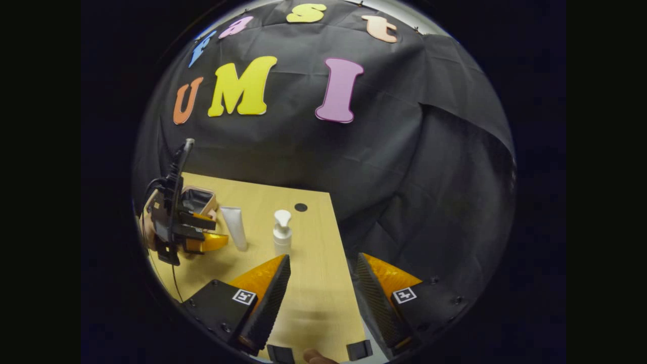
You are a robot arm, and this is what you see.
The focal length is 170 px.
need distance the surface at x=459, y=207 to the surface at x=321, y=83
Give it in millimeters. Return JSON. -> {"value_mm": 845}
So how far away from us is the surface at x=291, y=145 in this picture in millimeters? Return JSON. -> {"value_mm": 714}
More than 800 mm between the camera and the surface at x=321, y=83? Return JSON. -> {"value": false}
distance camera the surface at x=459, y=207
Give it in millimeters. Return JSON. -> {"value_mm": 537}
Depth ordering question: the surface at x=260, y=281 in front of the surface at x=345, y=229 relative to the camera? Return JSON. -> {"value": true}
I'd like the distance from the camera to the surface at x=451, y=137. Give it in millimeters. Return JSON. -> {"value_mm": 545}
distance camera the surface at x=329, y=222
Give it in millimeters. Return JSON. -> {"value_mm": 662}
